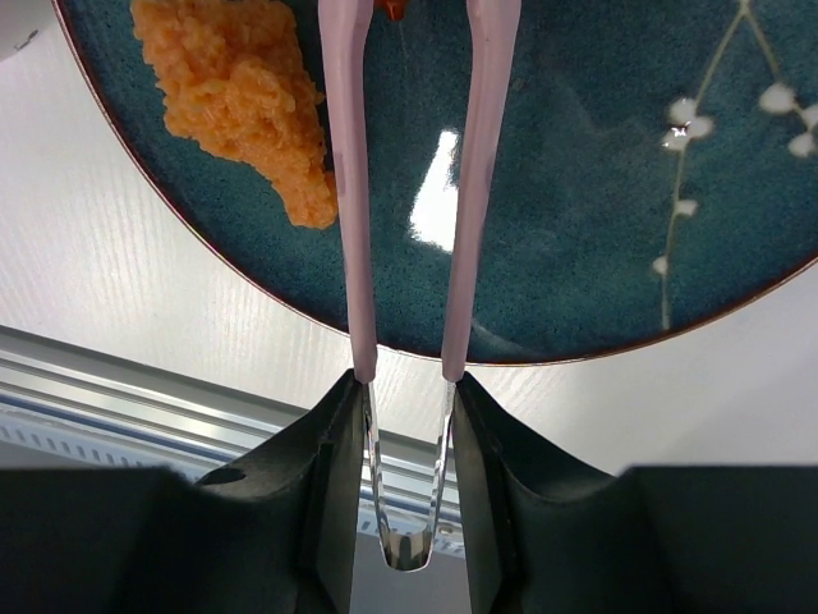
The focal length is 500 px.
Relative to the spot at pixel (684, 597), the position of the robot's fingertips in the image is higher.
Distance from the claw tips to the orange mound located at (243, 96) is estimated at 0.09 m.
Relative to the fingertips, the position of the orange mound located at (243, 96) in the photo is higher.
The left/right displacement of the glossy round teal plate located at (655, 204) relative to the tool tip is 0.08 m right.
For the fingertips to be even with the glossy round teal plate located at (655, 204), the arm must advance 0.04 m.
